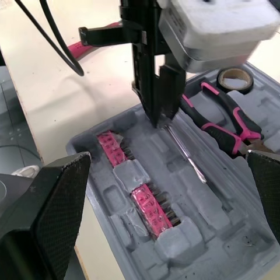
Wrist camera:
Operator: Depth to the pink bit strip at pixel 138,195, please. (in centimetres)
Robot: It's 20.8 cm away.
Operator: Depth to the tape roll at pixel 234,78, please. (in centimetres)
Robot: It's 29.1 cm away.
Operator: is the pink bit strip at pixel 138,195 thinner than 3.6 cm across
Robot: yes
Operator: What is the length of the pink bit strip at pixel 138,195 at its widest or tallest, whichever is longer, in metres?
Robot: Estimated 0.044 m.
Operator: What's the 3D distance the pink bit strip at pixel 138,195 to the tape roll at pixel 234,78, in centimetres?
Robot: I'd say 19.6 cm.
